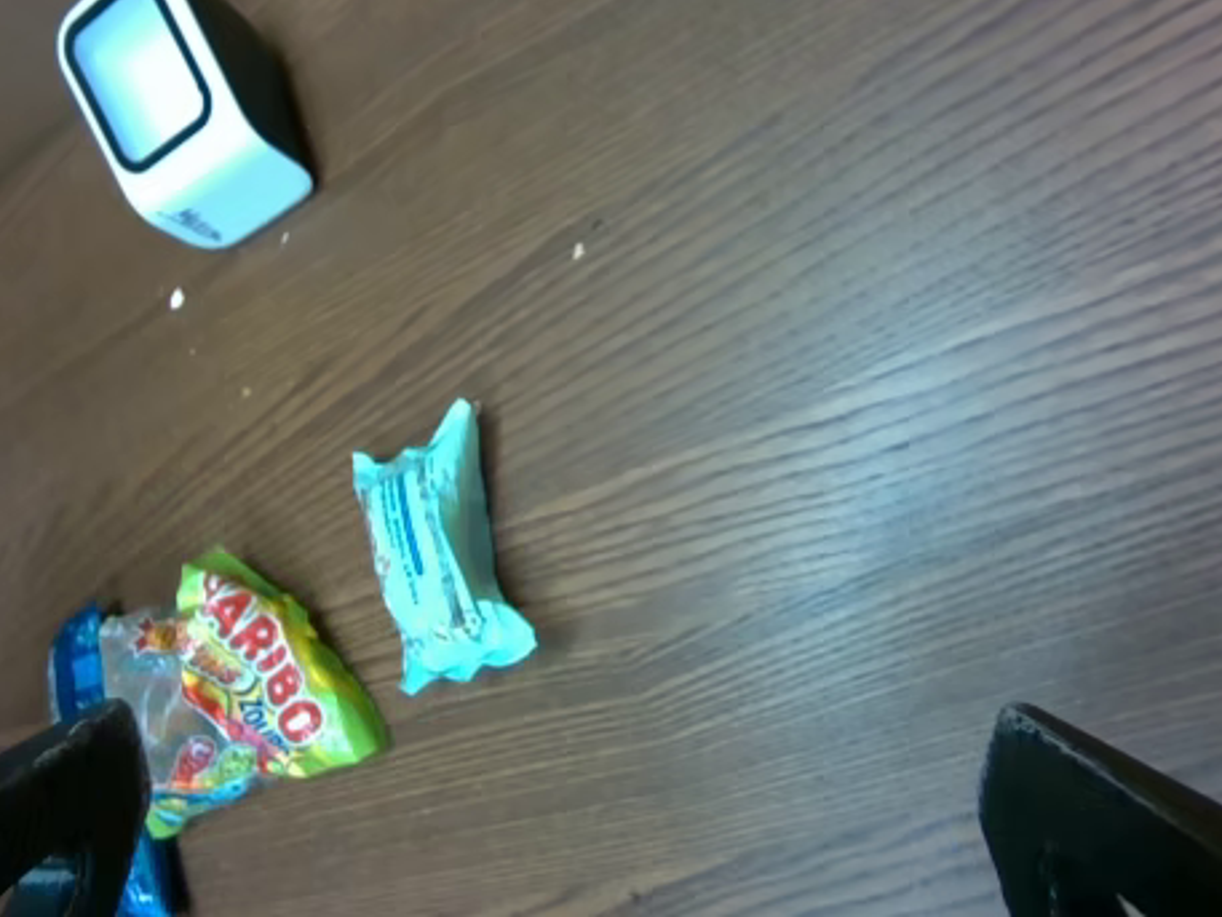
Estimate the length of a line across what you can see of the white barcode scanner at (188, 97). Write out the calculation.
Actual size ≈ 10.2 cm
Edge pixels: (101, 141), (271, 56)
Apparent size = sqrt((271 - 101)^2 + (141 - 56)^2) = 190 px
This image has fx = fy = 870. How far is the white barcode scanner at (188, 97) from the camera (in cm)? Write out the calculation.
Depth = focal length * actual size / apparent size = 870 * 10.2 / 190 = 46.7 cm
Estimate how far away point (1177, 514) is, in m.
0.29
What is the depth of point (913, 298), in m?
0.34
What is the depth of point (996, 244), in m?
0.33
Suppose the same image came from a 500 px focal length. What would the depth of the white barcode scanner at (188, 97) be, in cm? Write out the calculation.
Depth = focal length * actual size / apparent size = 500 * 10.2 / 190 = 26.8 cm
